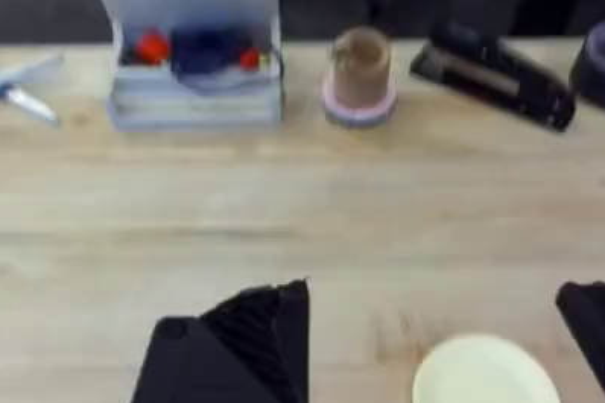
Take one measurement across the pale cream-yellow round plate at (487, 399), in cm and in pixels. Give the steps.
Actual size: about 11.3 cm
Opposite edges: (412, 391), (555, 391)
Apparent size = 555 - 412 = 143 px
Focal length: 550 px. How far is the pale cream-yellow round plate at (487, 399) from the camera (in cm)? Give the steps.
Distance = focal length * actual size / apparent size = 550 * 11.3 / 143 = 43.5 cm
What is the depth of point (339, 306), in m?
0.487
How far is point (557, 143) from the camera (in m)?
0.583
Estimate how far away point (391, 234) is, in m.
0.525
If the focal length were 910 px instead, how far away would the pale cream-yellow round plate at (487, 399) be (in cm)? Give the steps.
Distance = focal length * actual size / apparent size = 910 * 11.3 / 143 = 71.9 cm
